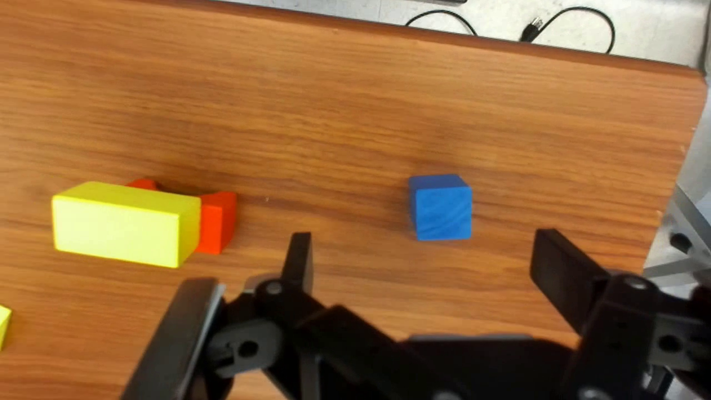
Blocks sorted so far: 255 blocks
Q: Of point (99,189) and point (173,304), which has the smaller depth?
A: point (173,304)
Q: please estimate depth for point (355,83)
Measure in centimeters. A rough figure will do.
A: about 24 cm
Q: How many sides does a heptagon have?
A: A heptagon has seven sides.
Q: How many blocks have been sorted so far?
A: 255 blocks
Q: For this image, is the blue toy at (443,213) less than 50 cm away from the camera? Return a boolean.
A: true
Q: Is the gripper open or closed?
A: The gripper is open.
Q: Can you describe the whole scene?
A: A wood-grain table holds a blue block near the middle and a long yellow block next to a red one on the left, with a bit of another yellow object at the left edge. Black gripper fingers reach in from the bottom of the view. Beyond the table's far edge, a black cable lies on a pale floor.
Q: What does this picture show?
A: A black robotic gripper is positioned over a wooden table with a few colourful blocks on it.
